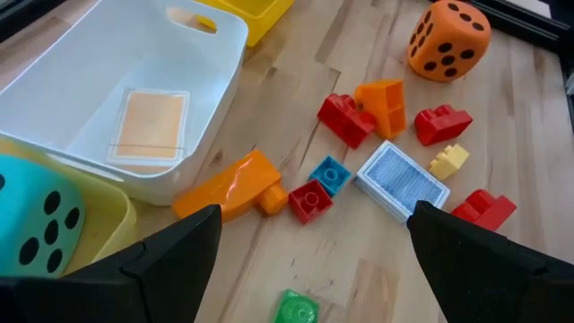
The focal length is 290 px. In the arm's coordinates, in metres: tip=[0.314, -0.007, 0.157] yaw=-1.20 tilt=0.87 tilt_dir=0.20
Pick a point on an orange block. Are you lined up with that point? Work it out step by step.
Orange block: pixel (379, 97)
Where the gripper would land if lowered vertically: (263, 277)
Offset right in the picture ~ 0.122 m
Offset up in the picture ~ 0.192 m
Picture right, in the arm's axes = (cos(yaw), sin(yaw)) = (cos(-1.20), sin(-1.20)) = (0.362, -0.932)
Picture up, in the arm's axes = (-sin(yaw), cos(yaw)) = (0.932, 0.362)
Move = offset right * picture right + offset up * picture up = 0.122 * (0.362, -0.932) + 0.192 * (0.932, 0.362) = (0.223, -0.044) m
New position = tip + move = (0.314, -0.007) + (0.223, -0.044) = (0.537, -0.051) m
Distance to move = sqrt(0.223**2 + (-0.044)**2) = 0.227 m
Lined up (within 0.02 m)? 0.227 >= 0.02, so no
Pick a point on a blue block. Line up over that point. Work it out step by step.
Blue block: pixel (332, 174)
Where the gripper would land if lowered vertically: (263, 277)
Offset right in the picture ~ 0.065 m
Offset up in the picture ~ 0.099 m
Picture right, in the arm's axes = (cos(yaw), sin(yaw)) = (cos(-1.20), sin(-1.20)) = (0.362, -0.932)
Picture up, in the arm's axes = (-sin(yaw), cos(yaw)) = (0.932, 0.362)
Move = offset right * picture right + offset up * picture up = 0.065 * (0.362, -0.932) + 0.099 * (0.932, 0.362) = (0.116, -0.025) m
New position = tip + move = (0.314, -0.007) + (0.116, -0.025) = (0.430, -0.032) m
Distance to move = sqrt(0.116**2 + (-0.025)**2) = 0.119 m
Lined up to begin with (within 0.02 m)? 0.119 >= 0.02, so no
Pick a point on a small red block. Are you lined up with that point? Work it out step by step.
Small red block: pixel (309, 200)
Where the gripper would land if lowered vertically: (263, 277)
Offset right in the picture ~ 0.041 m
Offset up in the picture ~ 0.070 m
Picture right, in the arm's axes = (cos(yaw), sin(yaw)) = (cos(-1.20), sin(-1.20)) = (0.362, -0.932)
Picture up, in the arm's axes = (-sin(yaw), cos(yaw)) = (0.932, 0.362)
Move = offset right * picture right + offset up * picture up = 0.041 * (0.362, -0.932) + 0.070 * (0.932, 0.362) = (0.080, -0.013) m
New position = tip + move = (0.314, -0.007) + (0.080, -0.013) = (0.394, -0.020) m
Distance to move = sqrt(0.080**2 + (-0.013)**2) = 0.081 m
Lined up (within 0.02 m)? 0.081 >= 0.02, so no
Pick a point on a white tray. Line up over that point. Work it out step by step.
White tray: pixel (124, 49)
Where the gripper would land if lowered vertically: (263, 277)
Offset right in the picture ~ -0.166 m
Offset up in the picture ~ 0.224 m
Picture right, in the arm's axes = (cos(yaw), sin(yaw)) = (cos(-1.20), sin(-1.20)) = (0.362, -0.932)
Picture up, in the arm's axes = (-sin(yaw), cos(yaw)) = (0.932, 0.362)
Move = offset right * picture right + offset up * picture up = -0.166 * (0.362, -0.932) + 0.224 * (0.932, 0.362) = (0.149, 0.236) m
New position = tip + move = (0.314, -0.007) + (0.149, 0.236) = (0.463, 0.229) m
Distance to move = sqrt(0.149**2 + 0.236**2) = 0.279 m
Lined up to begin with (within 0.02 m)? 0.279 >= 0.02, so no
